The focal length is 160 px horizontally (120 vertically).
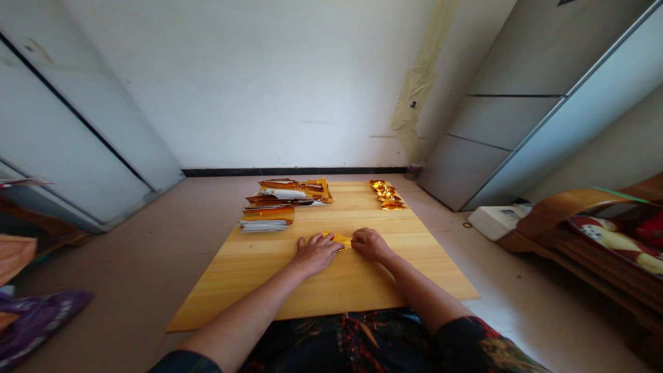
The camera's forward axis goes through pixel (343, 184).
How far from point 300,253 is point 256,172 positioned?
1.70 m

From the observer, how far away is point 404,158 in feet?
6.26

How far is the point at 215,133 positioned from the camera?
139.6 cm

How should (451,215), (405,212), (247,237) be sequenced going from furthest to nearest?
(451,215), (405,212), (247,237)

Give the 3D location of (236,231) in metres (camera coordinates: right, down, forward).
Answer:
(-0.305, 0.178, 0.463)

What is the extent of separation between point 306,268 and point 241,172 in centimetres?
182.7

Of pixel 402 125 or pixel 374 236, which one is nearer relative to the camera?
pixel 374 236

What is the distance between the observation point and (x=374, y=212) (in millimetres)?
591

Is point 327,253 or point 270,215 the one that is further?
point 270,215

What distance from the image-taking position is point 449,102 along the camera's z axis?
4.477 ft

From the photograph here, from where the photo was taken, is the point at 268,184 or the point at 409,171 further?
the point at 409,171

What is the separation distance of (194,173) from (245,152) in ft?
2.34

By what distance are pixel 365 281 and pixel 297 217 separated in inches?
12.31

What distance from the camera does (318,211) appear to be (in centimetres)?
58.9

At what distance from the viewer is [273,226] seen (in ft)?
1.47

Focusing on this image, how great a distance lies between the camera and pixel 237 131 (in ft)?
4.66

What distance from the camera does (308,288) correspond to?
1.122 ft

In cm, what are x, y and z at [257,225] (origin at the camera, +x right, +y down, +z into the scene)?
(-23.5, 14.9, 43.9)

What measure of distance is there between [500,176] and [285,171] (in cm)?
190.2

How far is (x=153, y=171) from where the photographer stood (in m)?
1.34

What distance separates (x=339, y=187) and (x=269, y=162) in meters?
1.23

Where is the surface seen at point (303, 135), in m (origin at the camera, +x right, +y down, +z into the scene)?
(-0.390, -0.618, 1.555)

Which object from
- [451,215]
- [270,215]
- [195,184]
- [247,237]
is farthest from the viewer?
[195,184]
